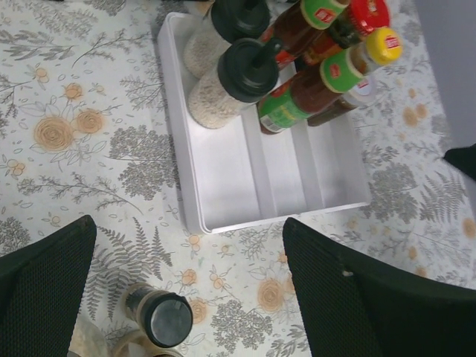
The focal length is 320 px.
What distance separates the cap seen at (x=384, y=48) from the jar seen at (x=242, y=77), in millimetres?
127
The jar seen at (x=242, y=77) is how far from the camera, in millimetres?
318
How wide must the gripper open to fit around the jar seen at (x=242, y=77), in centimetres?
5.7
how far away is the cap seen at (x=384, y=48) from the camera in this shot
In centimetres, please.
27.9
